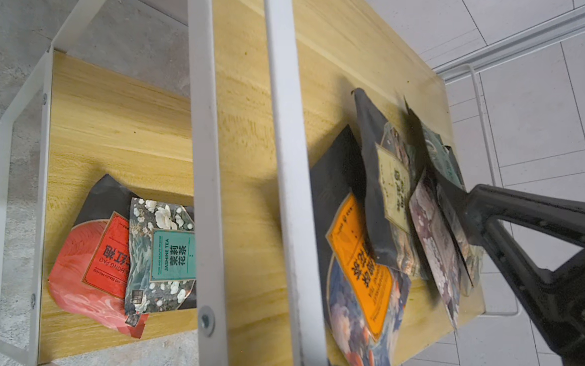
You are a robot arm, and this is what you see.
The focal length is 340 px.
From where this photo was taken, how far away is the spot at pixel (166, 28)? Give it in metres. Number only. 0.498
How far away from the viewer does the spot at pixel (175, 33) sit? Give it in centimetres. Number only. 51.0
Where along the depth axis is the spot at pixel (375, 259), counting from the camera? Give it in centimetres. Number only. 14.9
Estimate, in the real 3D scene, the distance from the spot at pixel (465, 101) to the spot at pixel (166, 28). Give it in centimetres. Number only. 65.6
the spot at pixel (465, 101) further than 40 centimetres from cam Yes
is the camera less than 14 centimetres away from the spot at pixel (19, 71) No
